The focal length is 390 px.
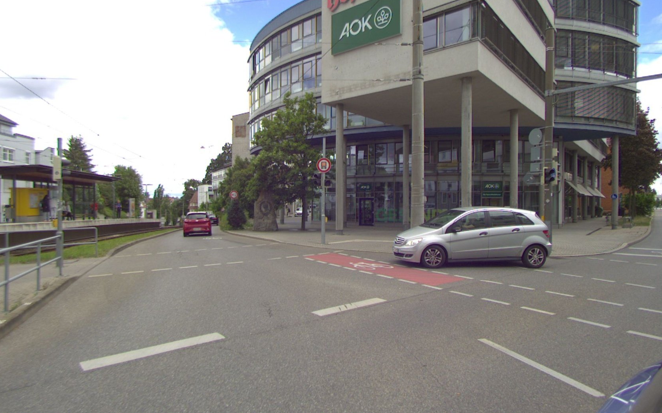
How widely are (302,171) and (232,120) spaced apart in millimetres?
42490

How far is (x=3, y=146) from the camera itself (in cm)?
4147

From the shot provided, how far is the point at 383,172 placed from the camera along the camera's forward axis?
31731 mm

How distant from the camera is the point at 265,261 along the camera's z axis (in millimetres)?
11123

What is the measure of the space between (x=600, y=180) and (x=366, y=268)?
6389 centimetres

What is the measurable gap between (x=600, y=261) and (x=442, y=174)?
19.3 metres

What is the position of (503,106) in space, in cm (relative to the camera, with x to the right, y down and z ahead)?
(974, -546, 2281)

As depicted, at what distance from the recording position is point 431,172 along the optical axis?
1207 inches

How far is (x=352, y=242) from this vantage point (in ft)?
52.9

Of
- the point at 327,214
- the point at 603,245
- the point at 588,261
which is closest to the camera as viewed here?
the point at 588,261

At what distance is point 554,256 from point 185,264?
11255 millimetres

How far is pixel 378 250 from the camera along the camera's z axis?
13.7 metres

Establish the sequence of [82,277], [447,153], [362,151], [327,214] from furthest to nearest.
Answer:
[362,151], [327,214], [447,153], [82,277]

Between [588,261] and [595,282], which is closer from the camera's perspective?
[595,282]

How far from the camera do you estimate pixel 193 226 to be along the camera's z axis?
905 inches

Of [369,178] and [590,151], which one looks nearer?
[369,178]

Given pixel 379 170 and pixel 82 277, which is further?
pixel 379 170

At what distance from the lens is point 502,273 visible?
31.3 ft

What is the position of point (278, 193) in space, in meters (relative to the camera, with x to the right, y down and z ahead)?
(-3.71, -0.87, 27.22)

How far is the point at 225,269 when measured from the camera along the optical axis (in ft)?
31.4

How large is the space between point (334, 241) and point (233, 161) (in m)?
51.4

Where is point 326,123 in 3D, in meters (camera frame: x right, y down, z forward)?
(-0.39, -5.70, 27.94)

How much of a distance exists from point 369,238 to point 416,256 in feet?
23.4
